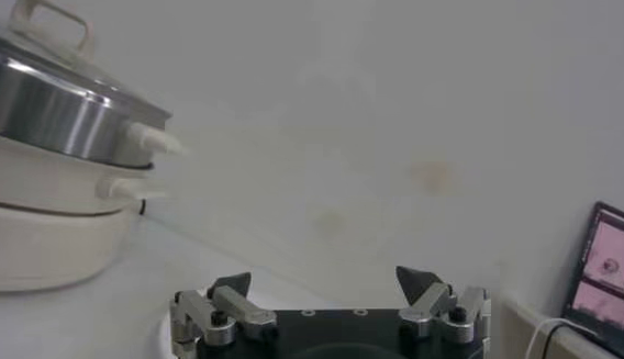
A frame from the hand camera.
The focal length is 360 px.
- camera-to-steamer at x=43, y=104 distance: 30.5 centimeters.
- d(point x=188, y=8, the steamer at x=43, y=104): 54.7 centimeters.
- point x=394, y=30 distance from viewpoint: 73.6 centimeters.
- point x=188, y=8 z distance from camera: 76.4 centimeters.
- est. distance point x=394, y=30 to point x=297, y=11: 20.3 centimeters.
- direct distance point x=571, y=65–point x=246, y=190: 71.4 centimeters.
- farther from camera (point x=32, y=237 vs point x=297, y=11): Point x=297, y=11.
